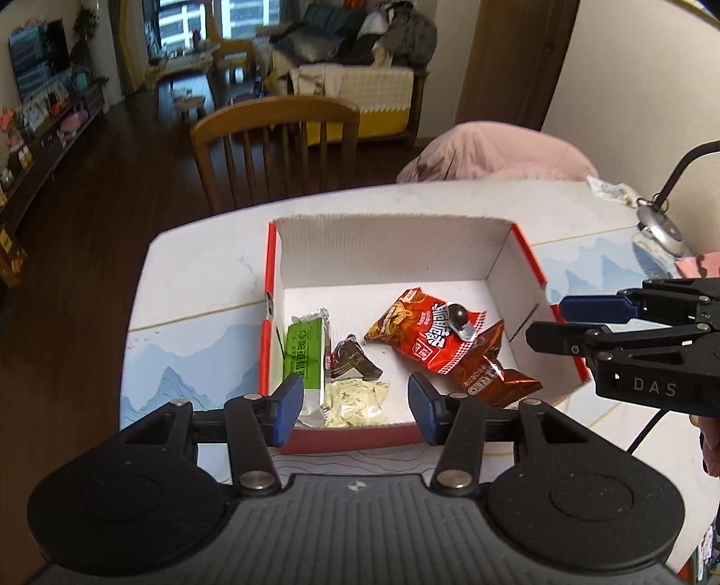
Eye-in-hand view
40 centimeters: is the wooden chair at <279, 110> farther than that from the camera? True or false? True
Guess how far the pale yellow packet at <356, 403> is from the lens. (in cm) Roughly 28.1 centimeters from the viewpoint.
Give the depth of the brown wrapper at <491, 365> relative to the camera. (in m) 0.295 meters.
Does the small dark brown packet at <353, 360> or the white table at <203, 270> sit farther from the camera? The white table is further away.
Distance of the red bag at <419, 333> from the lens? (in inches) The red bag at <419, 333> sits about 13.1 inches away.
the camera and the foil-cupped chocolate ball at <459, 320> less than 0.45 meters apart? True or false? True
